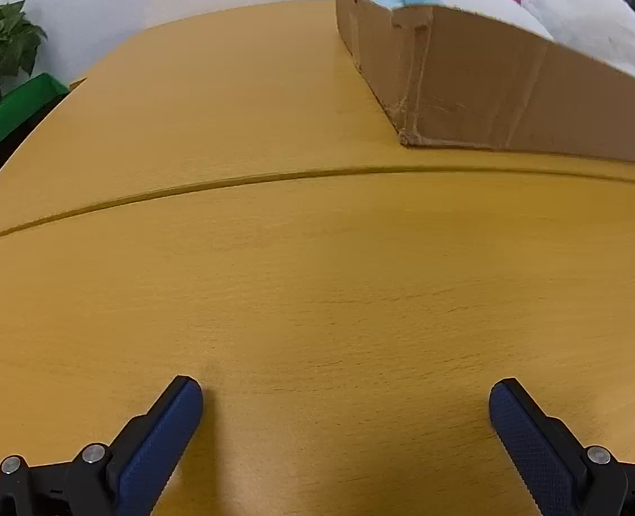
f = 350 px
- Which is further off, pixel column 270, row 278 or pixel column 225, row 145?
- Pixel column 225, row 145.
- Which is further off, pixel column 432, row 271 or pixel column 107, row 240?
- Pixel column 107, row 240.
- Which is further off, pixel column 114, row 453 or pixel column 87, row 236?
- Pixel column 87, row 236.
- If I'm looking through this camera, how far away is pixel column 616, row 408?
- 0.089 metres.
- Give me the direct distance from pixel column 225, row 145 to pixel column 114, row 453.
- 0.193 metres.
